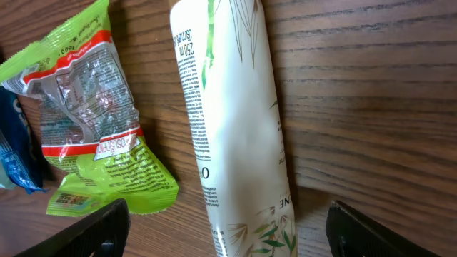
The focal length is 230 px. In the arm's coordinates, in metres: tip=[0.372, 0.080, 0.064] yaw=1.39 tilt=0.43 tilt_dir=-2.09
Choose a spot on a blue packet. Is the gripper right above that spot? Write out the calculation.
Blue packet: pixel (19, 167)
Going straight down, the gripper lands at: (248, 180)
Error right in the picture ≈ -0.281 m
Error up in the picture ≈ -0.059 m (measured in the arm's xy plane; from this camera angle, the point appears above the landing spot)
Picture right, in the arm's axes = (cos(yaw), sin(yaw)) = (cos(1.39), sin(1.39)) = (0.180, 0.984)
Picture up, in the arm's axes = (-sin(yaw), cos(yaw)) = (-0.984, 0.180)
Move = error right × picture right + error up × picture up = -0.281 × (0.180, 0.984) + (-0.059) × (-0.984, 0.180) = (0.007, -0.287) m
Goal = tip + move = (0.372, 0.080) + (0.007, -0.287) = (0.379, -0.207) m
Length of the move = √(0.007² + (-0.287)²) = 0.287 m
Lined up (within 0.02 m)? 0.287 ≥ 0.02, so no
